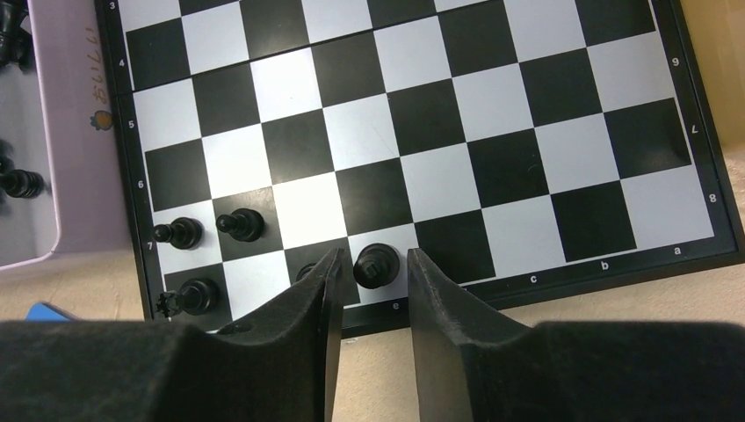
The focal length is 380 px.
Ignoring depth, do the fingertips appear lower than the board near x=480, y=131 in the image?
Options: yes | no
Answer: yes
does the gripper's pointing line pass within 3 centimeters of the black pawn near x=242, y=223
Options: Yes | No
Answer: No
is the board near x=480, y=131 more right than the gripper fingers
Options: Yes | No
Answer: Yes
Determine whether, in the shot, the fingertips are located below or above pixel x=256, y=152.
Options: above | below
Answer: below
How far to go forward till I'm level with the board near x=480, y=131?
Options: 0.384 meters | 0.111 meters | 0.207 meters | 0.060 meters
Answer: 0.060 meters
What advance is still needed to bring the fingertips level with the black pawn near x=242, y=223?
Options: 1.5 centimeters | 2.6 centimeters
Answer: 2.6 centimeters
